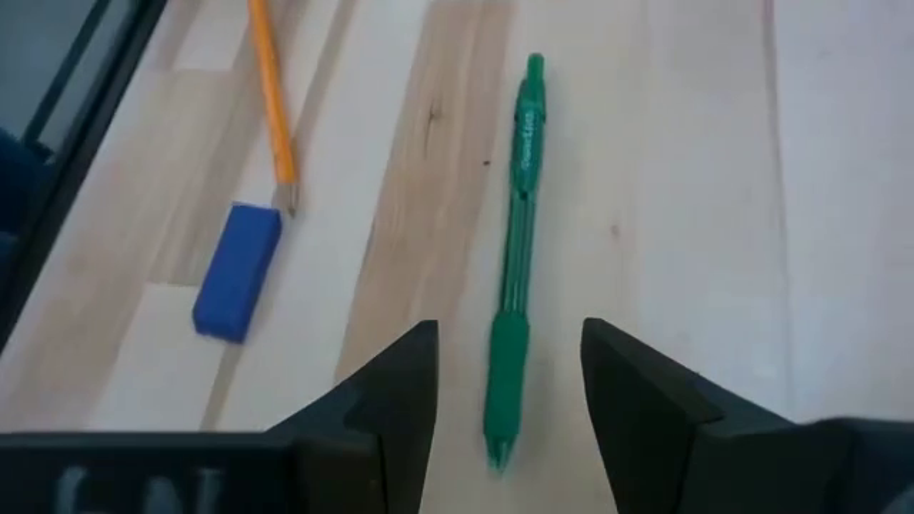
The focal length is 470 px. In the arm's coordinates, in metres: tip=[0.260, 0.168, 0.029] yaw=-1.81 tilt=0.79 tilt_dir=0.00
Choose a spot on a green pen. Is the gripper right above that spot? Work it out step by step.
Green pen: at (511, 279)
Going straight down, the gripper lands at: (517, 361)
Gap right in the picture ~ -0.001 m
Gap up in the picture ~ 0.025 m
Picture right, in the arm's axes = (cos(yaw), sin(yaw)) = (cos(-1.81), sin(-1.81)) = (-0.237, -0.972)
Picture up, in the arm's axes = (-sin(yaw), cos(yaw)) = (0.972, -0.237)
Move = gap right * picture right + gap up * picture up = -0.001 * (-0.237, -0.972) + 0.025 * (0.972, -0.237) = (0.025, -0.005) m
Target = tip + move = (0.260, 0.168) + (0.025, -0.005) = (0.285, 0.163) m
Distance to move = sqrt(0.025**2 + (-0.005)**2) = 0.025 m
Lined up (within 0.02 m)? 0.025 >= 0.02, so no
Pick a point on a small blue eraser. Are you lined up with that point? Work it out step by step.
Small blue eraser: at (237, 270)
Going straight down, the gripper lands at: (517, 361)
Gap right in the picture ~ -0.096 m
Gap up in the picture ~ 0.033 m
Picture right, in the arm's axes = (cos(yaw), sin(yaw)) = (cos(-1.81), sin(-1.81)) = (-0.237, -0.972)
Picture up, in the arm's axes = (-sin(yaw), cos(yaw)) = (0.972, -0.237)
Move = gap right * picture right + gap up * picture up = -0.096 * (-0.237, -0.972) + 0.033 * (0.972, -0.237) = (0.055, 0.085) m
Target = tip + move = (0.260, 0.168) + (0.055, 0.085) = (0.315, 0.253) m
Distance to move = sqrt(0.055**2 + 0.085**2) = 0.101 m
Lined up (within 0.02 m)? 0.101 >= 0.02, so no
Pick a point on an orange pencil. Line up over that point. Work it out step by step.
Orange pencil: at (270, 100)
Going straight down, the gripper lands at: (517, 361)
Gap right in the picture ~ -0.097 m
Gap up in the picture ~ 0.110 m
Picture right, in the arm's axes = (cos(yaw), sin(yaw)) = (cos(-1.81), sin(-1.81)) = (-0.237, -0.972)
Picture up, in the arm's axes = (-sin(yaw), cos(yaw)) = (0.972, -0.237)
Move = gap right * picture right + gap up * picture up = -0.097 * (-0.237, -0.972) + 0.110 * (0.972, -0.237) = (0.130, 0.068) m
Target = tip + move = (0.260, 0.168) + (0.130, 0.068) = (0.390, 0.236) m
Distance to move = sqrt(0.130**2 + 0.068**2) = 0.147 m
Lined up before the move (within 0.02 m)? 0.147 >= 0.02, so no
